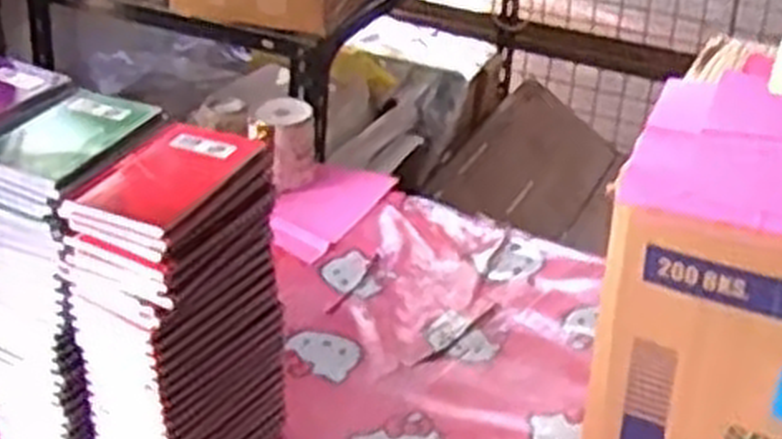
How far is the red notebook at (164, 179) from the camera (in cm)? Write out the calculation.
Endpoints: (61, 212), (267, 154)
True span ≈ 15.7 cm
Span in the image = √((267 - 61)² + (212 - 154)²) = 214 px
Focal length ≈ 1030 px
Depth = focal length · true span / span in the image = 1030 · 15.7 / 214 = 75.6 cm
